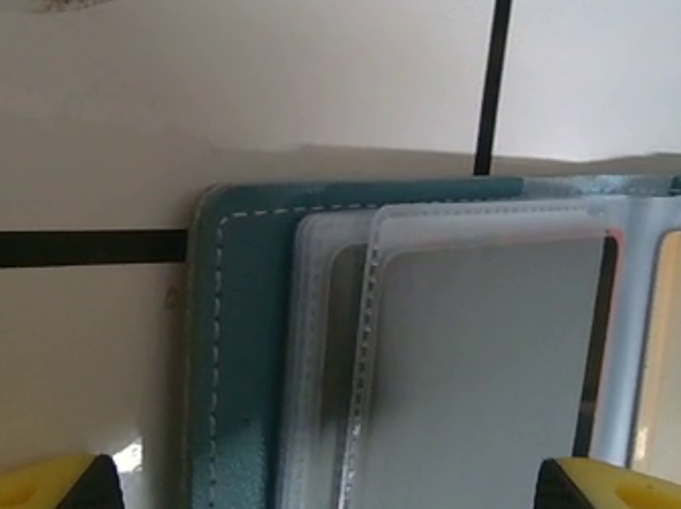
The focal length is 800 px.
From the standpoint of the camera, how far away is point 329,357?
0.334ft

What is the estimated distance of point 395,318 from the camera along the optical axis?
10.7 cm

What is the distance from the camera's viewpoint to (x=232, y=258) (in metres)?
0.094

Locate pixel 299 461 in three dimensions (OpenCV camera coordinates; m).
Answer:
(-0.005, 0.026, 0.103)

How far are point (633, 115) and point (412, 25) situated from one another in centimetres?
6.0

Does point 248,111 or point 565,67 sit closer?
point 248,111

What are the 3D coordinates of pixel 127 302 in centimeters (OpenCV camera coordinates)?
(-2.5, 0.6, 9.3)

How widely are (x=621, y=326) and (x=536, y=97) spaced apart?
43mm

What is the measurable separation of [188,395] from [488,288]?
4.6 centimetres

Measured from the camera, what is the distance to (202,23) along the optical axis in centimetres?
9.1

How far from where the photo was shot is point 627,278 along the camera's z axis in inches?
5.46

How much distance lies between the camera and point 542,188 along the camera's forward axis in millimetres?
129

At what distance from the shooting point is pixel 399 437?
0.368 feet

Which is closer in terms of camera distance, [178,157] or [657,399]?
[178,157]

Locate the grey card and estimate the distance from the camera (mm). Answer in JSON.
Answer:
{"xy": [482, 463], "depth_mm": 124}

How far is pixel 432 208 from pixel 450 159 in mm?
15

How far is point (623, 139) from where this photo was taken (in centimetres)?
14.9

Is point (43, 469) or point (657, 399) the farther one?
point (657, 399)
